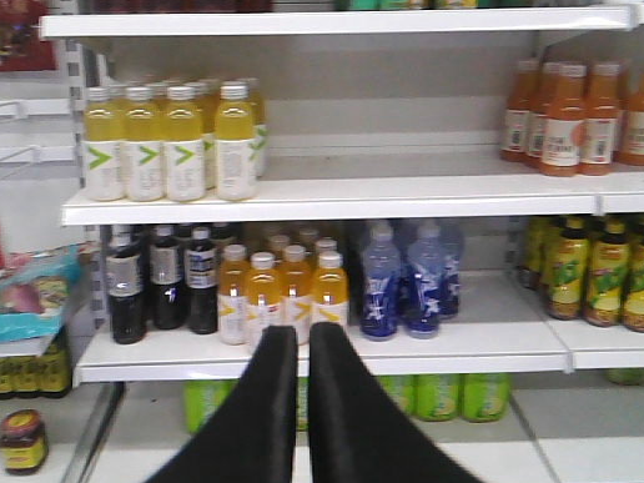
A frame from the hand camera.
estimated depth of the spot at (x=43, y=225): 53.0 in.
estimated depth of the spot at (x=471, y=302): 52.3 in.
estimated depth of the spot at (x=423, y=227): 45.9 in.
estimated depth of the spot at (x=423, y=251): 45.6 in.
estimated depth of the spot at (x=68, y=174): 51.3 in.
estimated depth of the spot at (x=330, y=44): 48.2 in.
